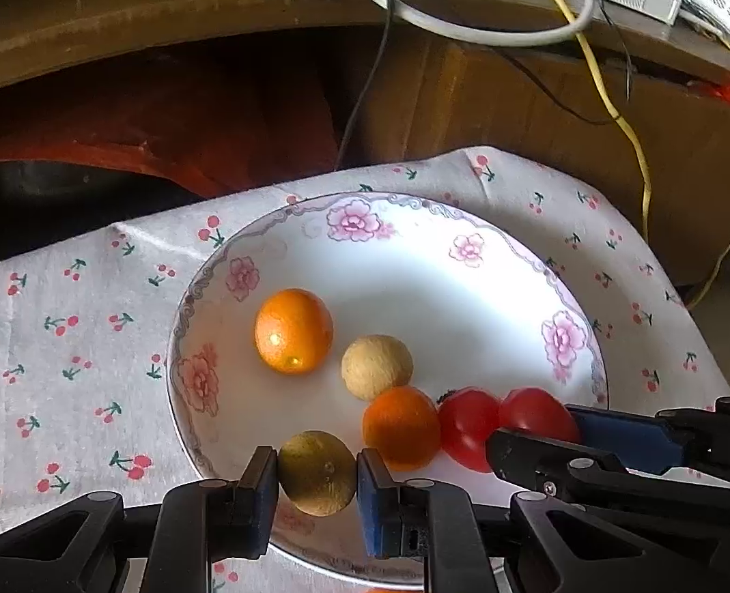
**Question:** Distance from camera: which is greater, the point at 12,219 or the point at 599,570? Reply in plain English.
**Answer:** The point at 12,219 is the more distant one.

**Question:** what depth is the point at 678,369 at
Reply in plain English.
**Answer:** The point at 678,369 sits about 0.253 metres away.

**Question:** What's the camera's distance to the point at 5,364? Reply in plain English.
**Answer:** About 0.202 metres from the camera.

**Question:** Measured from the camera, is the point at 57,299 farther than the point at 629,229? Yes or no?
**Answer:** no

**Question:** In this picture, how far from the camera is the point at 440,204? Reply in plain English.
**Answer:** 0.255 metres, roughly.

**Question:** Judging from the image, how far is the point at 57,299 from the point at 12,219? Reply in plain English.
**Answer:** It comes to 0.114 metres.

